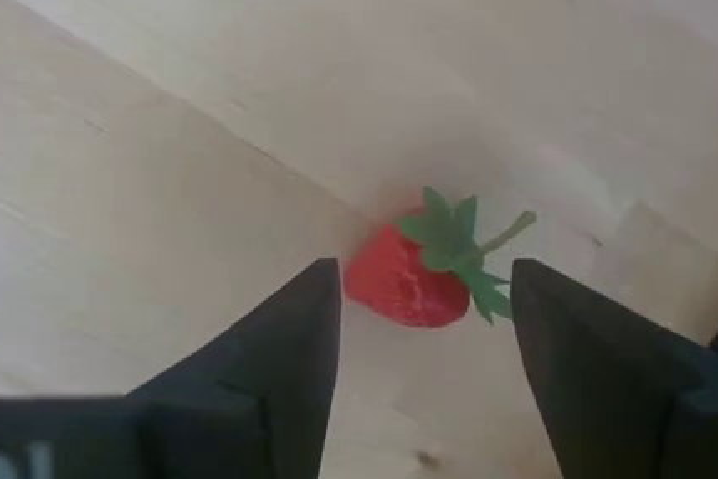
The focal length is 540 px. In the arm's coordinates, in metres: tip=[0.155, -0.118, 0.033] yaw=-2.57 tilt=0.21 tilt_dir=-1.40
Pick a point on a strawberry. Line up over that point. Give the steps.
Strawberry: at (417, 277)
Going straight down, the gripper lands at: (412, 257)
Gap right in the picture ~ 0.001 m
Gap up in the picture ~ -0.006 m
Picture right, in the arm's axes = (cos(yaw), sin(yaw)) = (cos(-2.57), sin(-2.57)) = (-0.841, -0.541)
Picture up, in the arm's axes = (-sin(yaw), cos(yaw)) = (0.541, -0.841)
Move = gap right * picture right + gap up * picture up = 0.001 * (-0.841, -0.541) + (-0.006) * (0.541, -0.841) = (-0.004, 0.005) m
Target = tip + move = (0.155, -0.118) + (-0.004, 0.005) = (0.151, -0.113) m
Distance to move = sqrt((-0.004)**2 + 0.005**2) = 0.006 m
Lined up already (within 0.02 m)? 0.006 < 0.02, so yes
